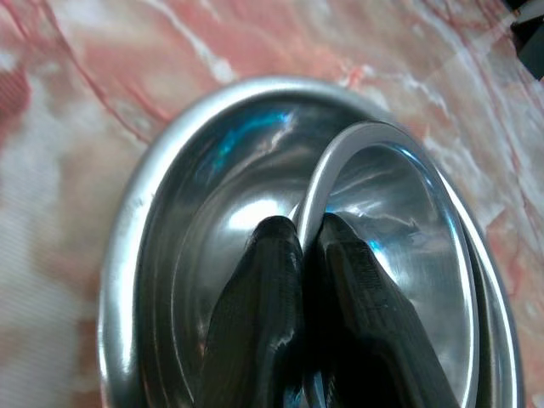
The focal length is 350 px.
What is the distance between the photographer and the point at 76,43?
14.0 cm

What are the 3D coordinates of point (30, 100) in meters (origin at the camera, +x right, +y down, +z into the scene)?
(-0.086, -0.036, 0.121)

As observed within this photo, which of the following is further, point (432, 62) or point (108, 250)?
point (432, 62)

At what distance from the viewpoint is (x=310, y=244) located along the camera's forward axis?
8.5 centimetres

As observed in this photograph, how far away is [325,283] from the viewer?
72mm

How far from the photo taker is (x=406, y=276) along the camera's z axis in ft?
0.534

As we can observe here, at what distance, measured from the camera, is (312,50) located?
0.771 feet

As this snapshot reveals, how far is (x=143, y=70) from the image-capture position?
152mm

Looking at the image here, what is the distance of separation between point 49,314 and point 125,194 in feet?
0.132

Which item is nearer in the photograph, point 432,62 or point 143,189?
point 143,189

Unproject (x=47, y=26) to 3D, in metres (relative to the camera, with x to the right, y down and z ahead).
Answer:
(-0.090, -0.070, 0.137)

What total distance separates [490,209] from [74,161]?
0.991 feet

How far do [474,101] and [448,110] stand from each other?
8.0cm

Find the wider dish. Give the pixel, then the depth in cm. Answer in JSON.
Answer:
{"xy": [128, 255], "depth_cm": 9.8}

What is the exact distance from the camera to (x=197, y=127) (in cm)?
11.7

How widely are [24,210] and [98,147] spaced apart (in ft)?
0.108

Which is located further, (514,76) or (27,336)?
(514,76)

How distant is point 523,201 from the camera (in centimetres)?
33.5
